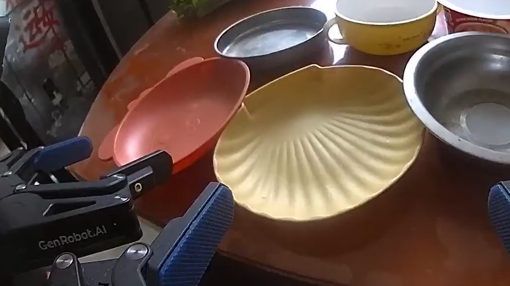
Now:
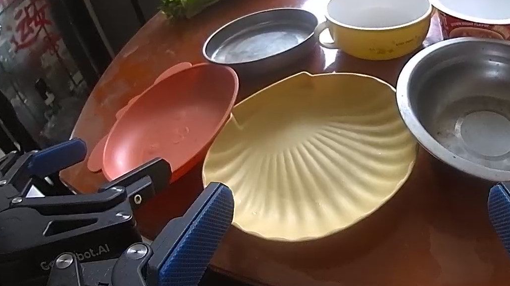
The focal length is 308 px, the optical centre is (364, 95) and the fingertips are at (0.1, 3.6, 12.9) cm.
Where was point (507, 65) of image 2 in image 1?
out of view
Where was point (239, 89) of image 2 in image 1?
[250, 80]
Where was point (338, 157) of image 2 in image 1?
[346, 145]
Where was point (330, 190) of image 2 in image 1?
[338, 175]
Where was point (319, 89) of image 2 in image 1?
[328, 81]
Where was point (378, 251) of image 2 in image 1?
[385, 233]
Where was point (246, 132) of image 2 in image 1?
[257, 122]
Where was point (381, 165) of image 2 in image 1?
[388, 152]
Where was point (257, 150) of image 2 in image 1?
[268, 139]
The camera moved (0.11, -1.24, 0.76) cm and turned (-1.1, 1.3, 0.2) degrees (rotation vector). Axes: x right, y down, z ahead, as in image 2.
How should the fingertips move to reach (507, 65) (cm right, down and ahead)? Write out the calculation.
Match in image 1: out of view, so can't triangulate
Estimated depth ≈ 24.6 cm
Right of the camera ≈ 12.4 cm
Down from the camera ≈ -2.7 cm
From the fingertips = (right, down, depth) − fingertips = (12.4, -2.7, 24.6) − (0.1, 3.6, 12.9) = (12.3, -6.3, 11.7) cm
Is that point where the fingertips would close? no
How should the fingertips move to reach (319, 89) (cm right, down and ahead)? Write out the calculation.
Match in image 1: (328, 81)
Lens distortion: small
With the camera's turn undone = (328, 81) rotated by (1.1, -1.3, -0.2) degrees = (321, 75)
Disparity in y = 75 − 89 = -14 px
Pixels from centre = 75 − 95 = -20 px
Depth = (focal length × move down − pixels from centre × move ahead) ÷ disparity = (308 × (-1.24) − (-20) × 0.76) ÷ (-14) = (-381.92 − (-15.2)) ÷ (-14) = -366.72 ÷ (-14) = 26.2 cm
Right of the camera = (x − centre x) × depth ÷ focal length = (319 − 364) × 26.2 ÷ 308 = -3.8 cm
Down from the camera = (y − centre y) × depth ÷ focal length = (89 − 95) × 26.2 ÷ 308 = -0.5 cm
From the fingertips = (right, down, depth) − fingertips = (-3.8, -0.5, 26.2) − (0.1, 3.6, 12.9) = (-3.9, -4.1, 13.3) cm
Is that point where the fingertips would close? no
